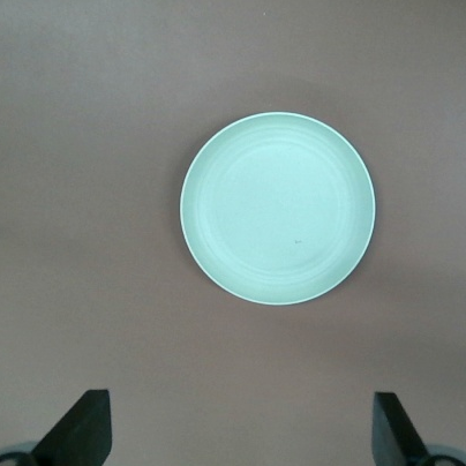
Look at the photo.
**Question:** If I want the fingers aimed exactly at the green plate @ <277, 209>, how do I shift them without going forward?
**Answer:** Right 0.7 in; up 2.1 in.

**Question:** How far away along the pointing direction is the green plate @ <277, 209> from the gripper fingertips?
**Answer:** About 14.8 in.

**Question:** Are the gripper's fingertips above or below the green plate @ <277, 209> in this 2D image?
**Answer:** Below.

